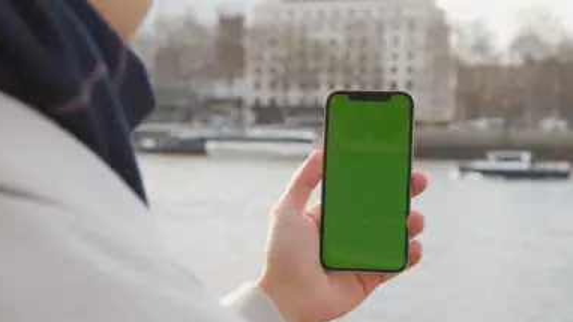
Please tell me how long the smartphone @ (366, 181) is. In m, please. Around 0.14 m, longest side.
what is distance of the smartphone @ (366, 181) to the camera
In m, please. The smartphone @ (366, 181) sits about 1.31 m away.
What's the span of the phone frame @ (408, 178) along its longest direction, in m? About 0.15 m, I think.
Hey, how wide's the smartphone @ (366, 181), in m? 0.07 m, roughly.
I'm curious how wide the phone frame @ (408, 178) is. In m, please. Around 0.07 m, I'd say.
